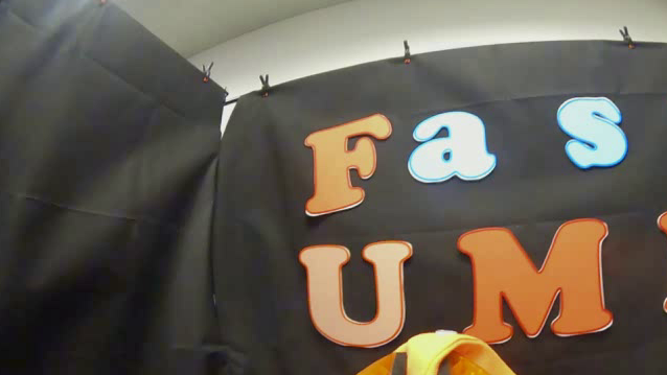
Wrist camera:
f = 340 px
How far into the scene is pixel (231, 298), counting from the camera, in cm?
Answer:
89.2
Would you say pixel (497, 171) is behind pixel (446, 117), depth-wise, from the camera's view? True or false?
Answer:
false
Which has the larger depth value, pixel (204, 264) or pixel (196, 14)?
Answer:
pixel (196, 14)
Which has the lower depth value, pixel (230, 329) or pixel (162, 303)?
Answer:
pixel (162, 303)
Distance of pixel (497, 171) relative to pixel (204, 264), in cm?
Answer:
84.1
what is distance between pixel (230, 329) and pixel (446, 117)
Report lengths in cm.
Answer:
93.5
